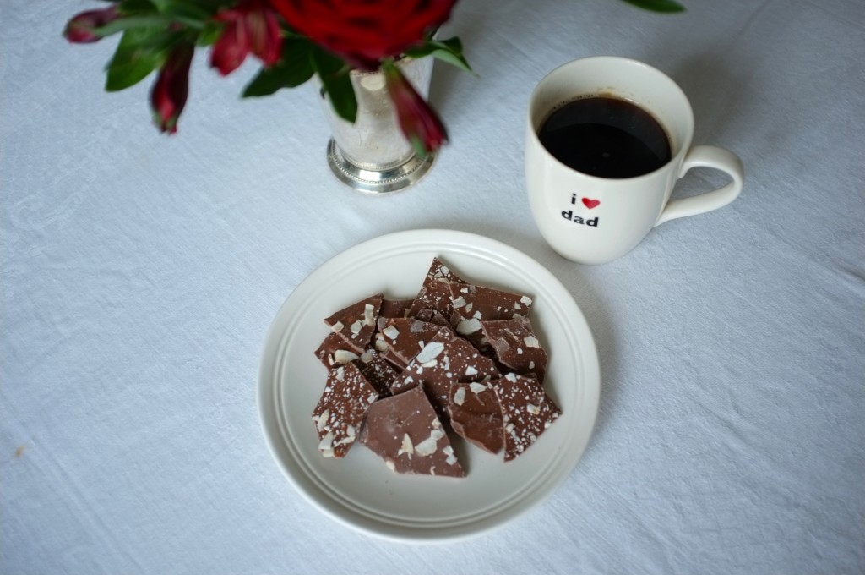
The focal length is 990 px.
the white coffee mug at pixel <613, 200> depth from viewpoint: 21 in
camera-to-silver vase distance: 23 in
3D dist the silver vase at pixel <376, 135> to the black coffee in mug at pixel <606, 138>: 5 in
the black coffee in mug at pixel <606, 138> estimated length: 3 in
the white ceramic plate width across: 7 in
